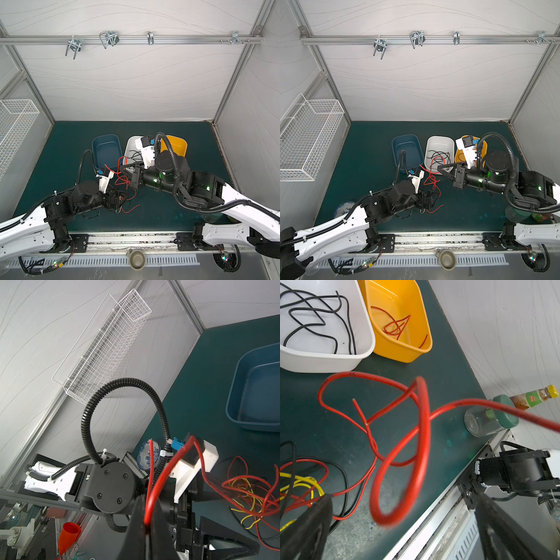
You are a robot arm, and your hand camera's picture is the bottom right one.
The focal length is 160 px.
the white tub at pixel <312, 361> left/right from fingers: Left: 0.121m.
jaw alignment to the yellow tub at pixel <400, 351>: Left: 0.001m / up: 0.050m.
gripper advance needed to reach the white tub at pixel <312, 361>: 0.165m.
